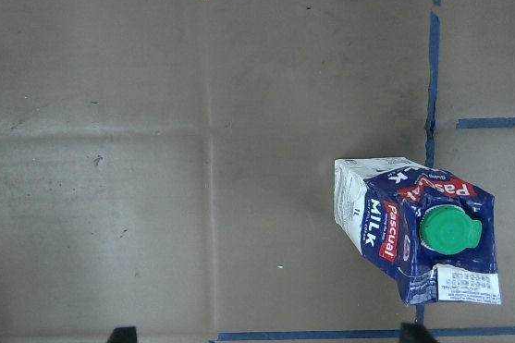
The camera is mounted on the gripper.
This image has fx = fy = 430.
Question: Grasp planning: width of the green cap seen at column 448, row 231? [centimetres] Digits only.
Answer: 3.8

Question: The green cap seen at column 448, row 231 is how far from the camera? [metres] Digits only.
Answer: 0.274

